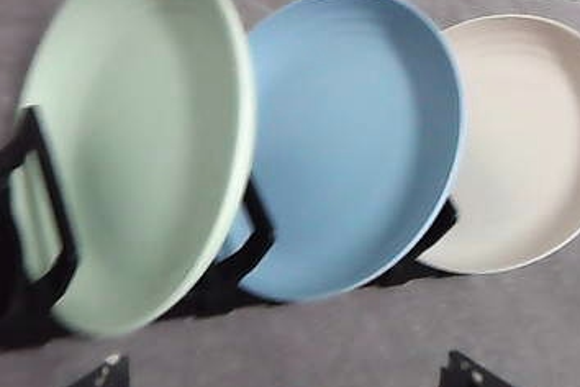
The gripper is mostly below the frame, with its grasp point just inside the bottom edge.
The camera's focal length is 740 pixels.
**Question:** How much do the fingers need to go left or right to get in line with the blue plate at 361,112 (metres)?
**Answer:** 0.047 m right.

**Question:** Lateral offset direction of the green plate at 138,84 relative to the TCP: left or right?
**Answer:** Left.

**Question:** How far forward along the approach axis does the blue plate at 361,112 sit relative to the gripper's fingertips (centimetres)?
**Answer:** About 35.8 cm.

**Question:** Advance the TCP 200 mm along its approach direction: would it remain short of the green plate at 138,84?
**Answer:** Yep.

